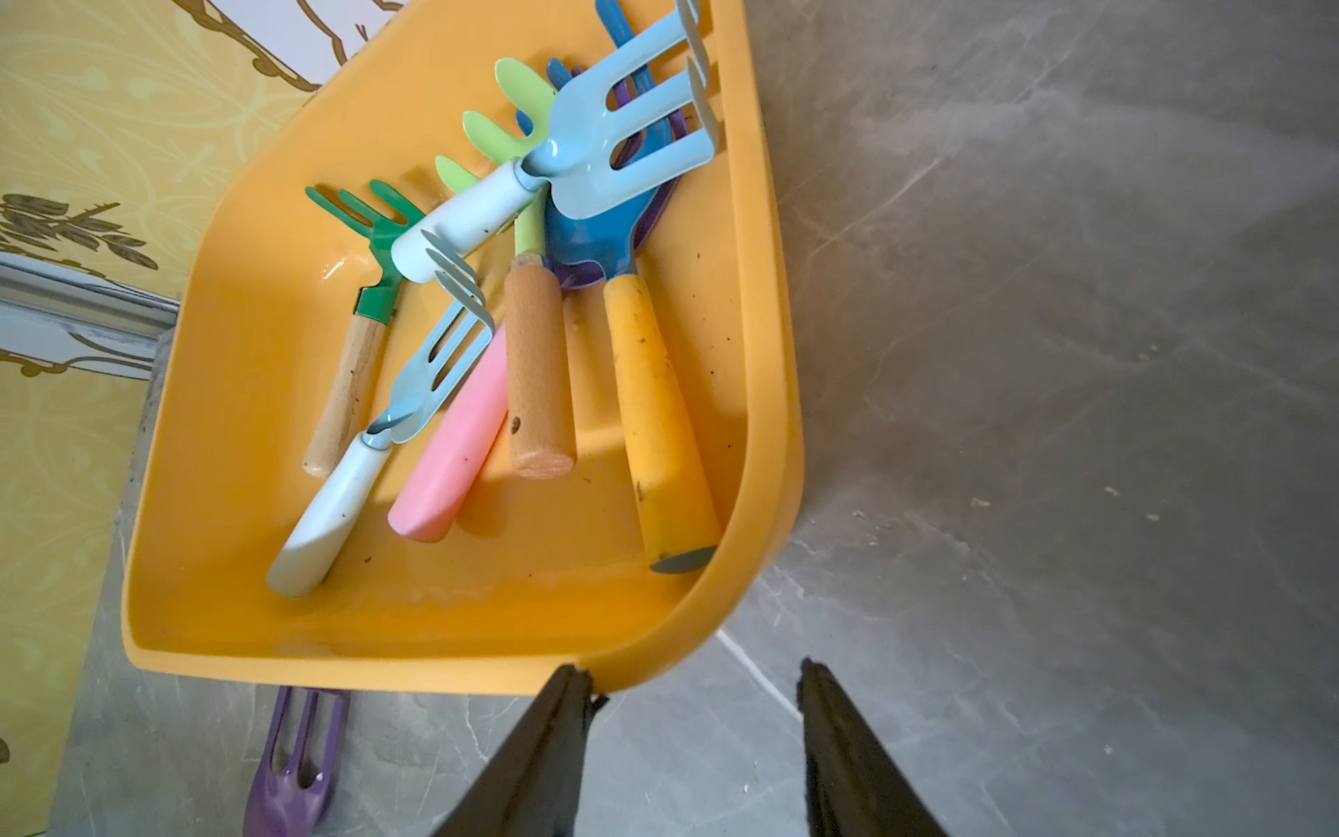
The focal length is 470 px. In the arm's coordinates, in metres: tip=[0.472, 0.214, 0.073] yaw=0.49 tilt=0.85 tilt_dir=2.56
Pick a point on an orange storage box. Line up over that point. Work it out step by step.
Orange storage box: at (537, 591)
Spot straight below the gripper: (777, 642)
Gap right in the picture ~ -0.093 m
Gap up in the picture ~ 0.011 m
Picture right, in the arm's axes = (cos(yaw), sin(yaw)) = (cos(0.49), sin(0.49)) = (0.882, 0.471)
Picture up, in the arm's axes = (-sin(yaw), cos(yaw)) = (-0.471, 0.882)
Move = gap right * picture right + gap up * picture up = -0.093 * (0.882, 0.471) + 0.011 * (-0.471, 0.882) = (-0.087, -0.034) m
New position = tip + move = (0.472, 0.214) + (-0.087, -0.034) = (0.385, 0.180) m
Length of the move = sqrt((-0.087)**2 + (-0.034)**2) = 0.093 m
Lined up before the move (within 0.02 m)? 0.093 >= 0.02, so no
